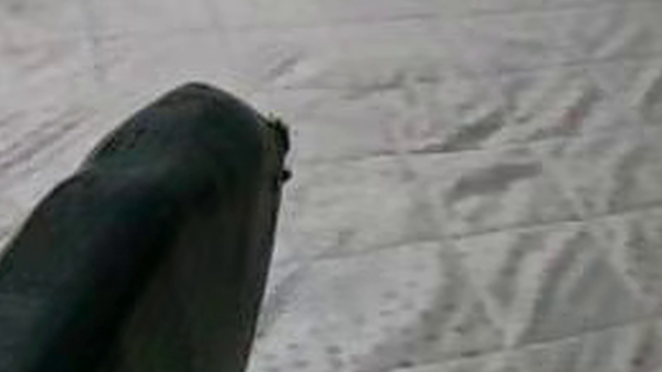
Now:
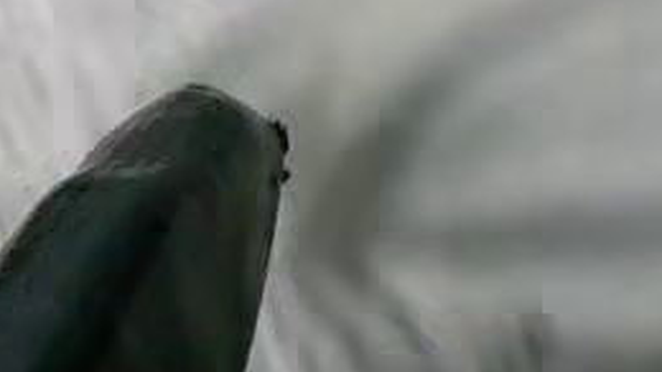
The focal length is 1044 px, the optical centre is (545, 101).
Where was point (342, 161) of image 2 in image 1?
out of view
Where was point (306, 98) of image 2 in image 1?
out of view
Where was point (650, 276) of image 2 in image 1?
out of view
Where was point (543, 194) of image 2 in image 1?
out of view
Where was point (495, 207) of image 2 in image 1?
out of view
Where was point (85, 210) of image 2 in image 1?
on the gripper
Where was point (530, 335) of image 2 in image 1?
out of view
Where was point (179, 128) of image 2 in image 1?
on the gripper
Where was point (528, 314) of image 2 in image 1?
out of view
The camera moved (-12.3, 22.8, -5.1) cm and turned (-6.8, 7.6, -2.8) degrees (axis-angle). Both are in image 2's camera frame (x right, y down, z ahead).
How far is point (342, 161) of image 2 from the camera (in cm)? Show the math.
In image 1: out of view, so can't triangulate
Estimated depth ≈ 30.9 cm
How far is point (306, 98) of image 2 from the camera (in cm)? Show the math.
In image 1: out of view, so can't triangulate
Estimated depth ≈ 32.7 cm
